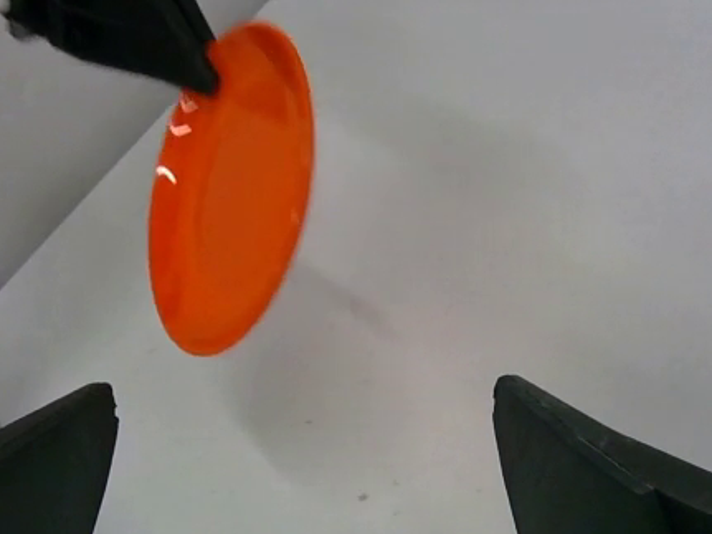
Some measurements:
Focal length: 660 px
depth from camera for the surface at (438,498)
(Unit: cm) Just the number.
37.1
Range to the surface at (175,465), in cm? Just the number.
47.2
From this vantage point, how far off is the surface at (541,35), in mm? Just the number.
540
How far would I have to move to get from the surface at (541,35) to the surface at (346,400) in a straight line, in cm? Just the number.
33.2
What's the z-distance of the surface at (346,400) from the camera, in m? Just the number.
0.436
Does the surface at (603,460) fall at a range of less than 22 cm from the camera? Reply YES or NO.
YES
